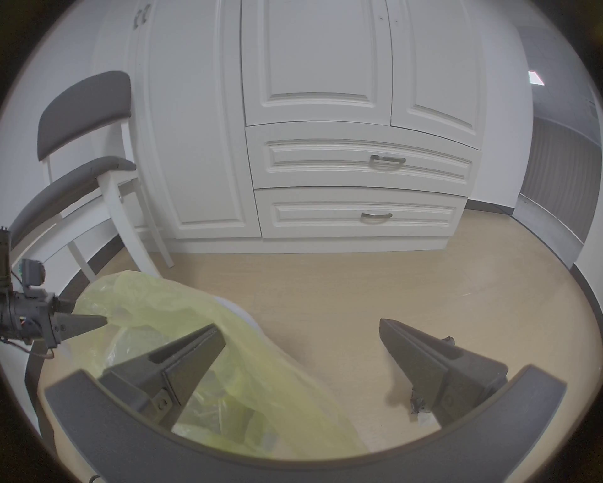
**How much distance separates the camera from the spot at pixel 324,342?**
35.3 cm

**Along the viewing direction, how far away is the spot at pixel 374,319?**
39.1 cm

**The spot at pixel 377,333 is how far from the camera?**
35.8 cm

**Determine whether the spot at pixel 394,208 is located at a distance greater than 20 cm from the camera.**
yep

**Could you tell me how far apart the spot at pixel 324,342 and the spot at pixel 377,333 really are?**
13.7 cm

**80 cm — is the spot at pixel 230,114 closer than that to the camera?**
yep

